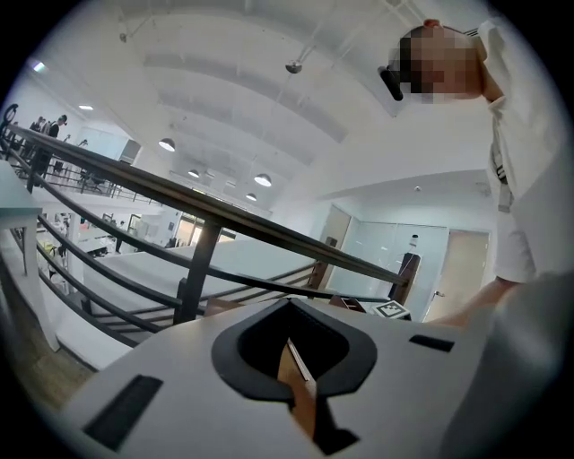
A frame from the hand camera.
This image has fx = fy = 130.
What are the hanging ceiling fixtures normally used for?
They are used to light the room.

Estimate the camera's range to the dark railing at pixel (224, 215).
around 0.41 m

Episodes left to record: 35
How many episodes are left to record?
35 episodes

Do you think the point at (197, 149) or the point at (404, 241) is closer to the camera?
the point at (404, 241)

Compute the depth of the point at (234, 276) in camera coordinates.
around 0.47 m

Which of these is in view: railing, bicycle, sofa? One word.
Railing

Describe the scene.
A wide-angle view shows a bright indoor space with a white curved ceiling and a dark railing running across it. A person in a white top with a blurred face is on the right, next to a pale surface. More people can be seen in the background on the left.

